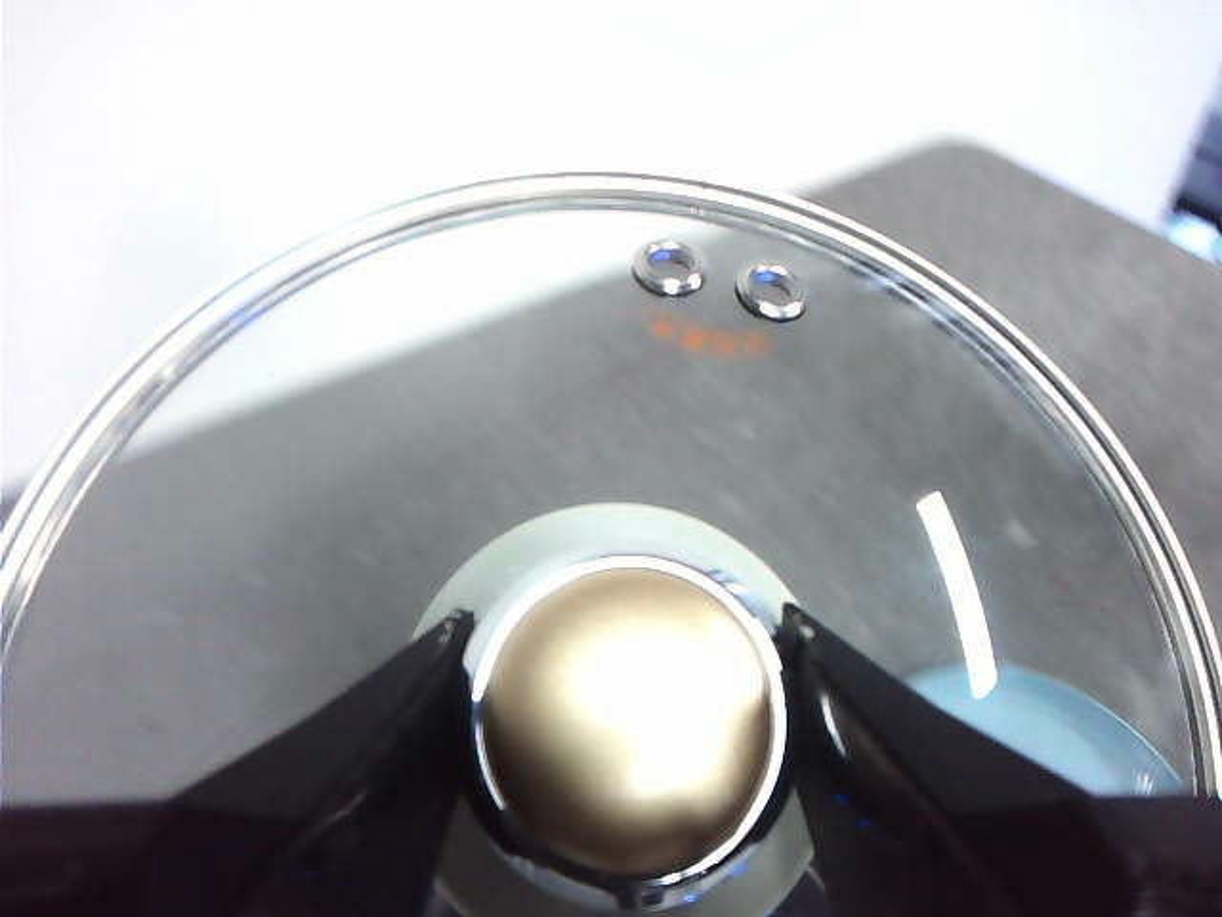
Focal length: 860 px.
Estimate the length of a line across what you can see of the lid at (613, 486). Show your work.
True size ≈ 22.6 cm
Edge pixels: (24, 492), (1141, 481)
Apparent size = sqrt((1141 - 24)^2 + (492 - 481)^2) = 1117 px
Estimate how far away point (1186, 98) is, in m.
1.21
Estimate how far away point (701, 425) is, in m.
0.77
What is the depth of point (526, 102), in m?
0.75
